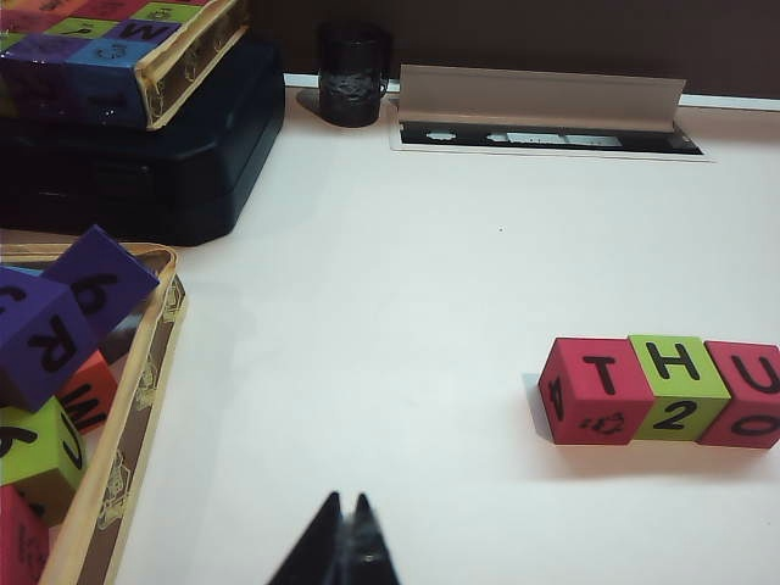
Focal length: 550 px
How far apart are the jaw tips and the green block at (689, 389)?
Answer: 31.6 centimeters.
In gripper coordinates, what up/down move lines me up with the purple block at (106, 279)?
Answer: Down 7.9 centimeters.
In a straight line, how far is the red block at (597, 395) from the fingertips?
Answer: 27.6 centimeters.
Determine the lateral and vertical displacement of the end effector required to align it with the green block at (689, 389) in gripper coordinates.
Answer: Right 18.7 centimeters, down 14.1 centimeters.
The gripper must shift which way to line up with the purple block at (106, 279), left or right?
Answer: Left.
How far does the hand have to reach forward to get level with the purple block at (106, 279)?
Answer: 23.8 centimeters.
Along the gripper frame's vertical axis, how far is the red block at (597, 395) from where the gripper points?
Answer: Down 13.8 centimeters.
